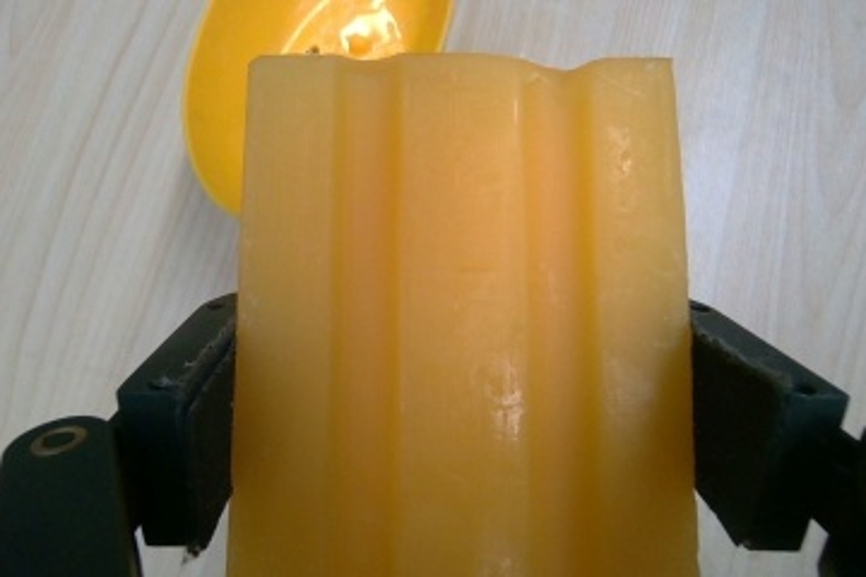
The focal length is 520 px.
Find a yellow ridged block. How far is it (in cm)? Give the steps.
Position in the image: (463, 400)
Opposite edges: (239, 316), (686, 316)
Size in pixels = 686 - 239 = 447 px
True size ≈ 6.6 cm
Distance from the camera = focal length * true size / size in pixels = 520 * 6.6 / 447 = 7.7 cm
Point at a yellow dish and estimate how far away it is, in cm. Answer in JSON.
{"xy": [359, 30], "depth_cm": 21.4}
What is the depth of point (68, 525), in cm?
5.1
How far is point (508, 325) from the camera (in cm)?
7.5
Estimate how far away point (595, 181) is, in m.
0.078
